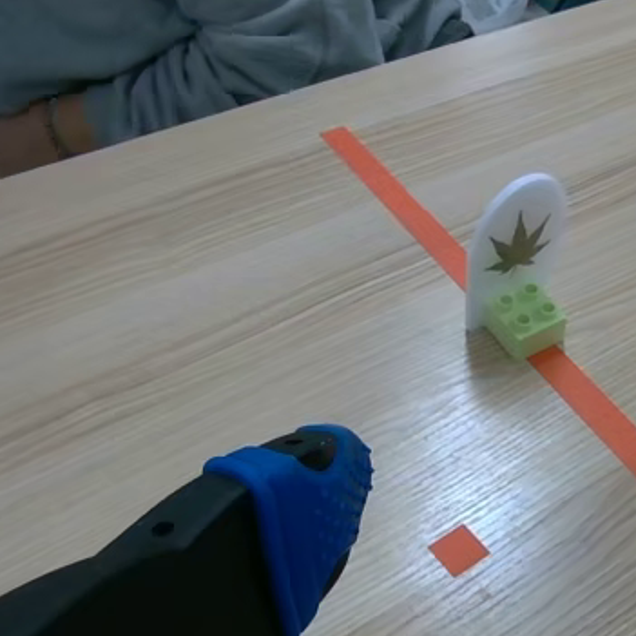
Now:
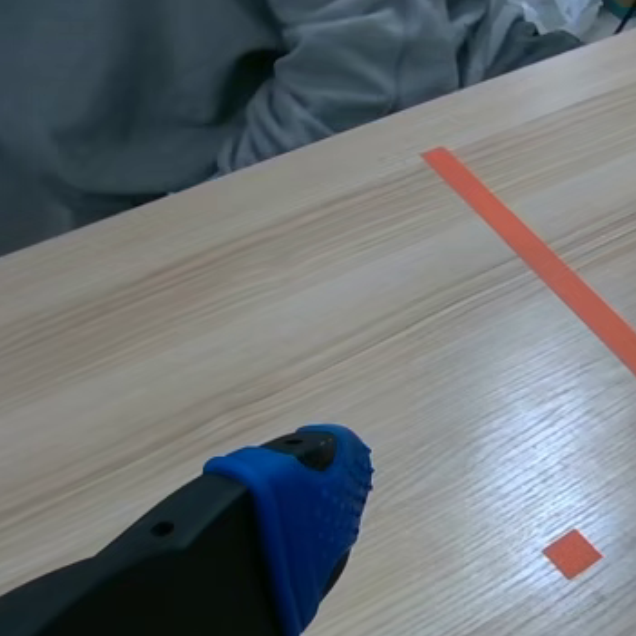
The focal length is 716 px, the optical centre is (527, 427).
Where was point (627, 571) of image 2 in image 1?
[516, 568]
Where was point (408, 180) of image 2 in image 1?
[306, 160]
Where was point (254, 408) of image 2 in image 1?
[126, 397]
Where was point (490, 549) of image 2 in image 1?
[373, 547]
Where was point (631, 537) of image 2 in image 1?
[521, 532]
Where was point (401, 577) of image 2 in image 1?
hidden
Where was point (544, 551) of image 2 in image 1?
[430, 548]
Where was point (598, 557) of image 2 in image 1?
[486, 553]
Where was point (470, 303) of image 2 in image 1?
[365, 289]
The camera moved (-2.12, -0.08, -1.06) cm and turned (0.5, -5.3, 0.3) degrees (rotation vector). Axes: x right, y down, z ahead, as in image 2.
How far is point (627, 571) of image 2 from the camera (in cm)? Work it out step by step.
Same point in image 1: (516, 568)
Lens distortion: small
With the camera's turn undone = (516, 568) rotated by (-0.5, 5.3, -0.3) degrees = (583, 575)
Shift in x = 583 - 627 = -44 px
Pixels from centre = 583 - 527 = 56 px
Depth = (focal length * move right - pixels from centre * move ahead) / shift = (716 * (-2.12) - 56 * (-1.06)) / (-44) = (-1517.92 - (-59.36)) / (-44) = -1458.56 / (-44) = 33.1 cm
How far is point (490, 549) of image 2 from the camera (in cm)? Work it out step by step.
Same point in image 1: (373, 547)
Lens distortion: small
With the camera's turn undone = (373, 547) rotated by (-0.5, 5.3, -0.3) degrees = (442, 552)
Shift in x = 442 - 490 = -48 px
Pixels from centre = 442 - 527 = -85 px
Depth = (focal length * move right - pixels from centre * move ahead) / shift = (716 * (-2.12) - (-85) * (-1.06)) / (-48) = (-1517.92 - 90.1) / (-48) = -1608.02 / (-48) = 33.5 cm
